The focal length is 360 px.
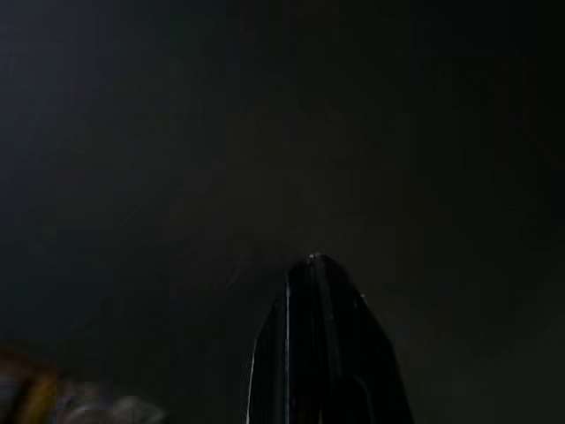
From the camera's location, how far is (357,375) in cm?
6.6

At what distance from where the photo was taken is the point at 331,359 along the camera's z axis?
0.066 meters

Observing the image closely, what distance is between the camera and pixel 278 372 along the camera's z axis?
6.7cm

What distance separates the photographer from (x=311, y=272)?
0.095 meters
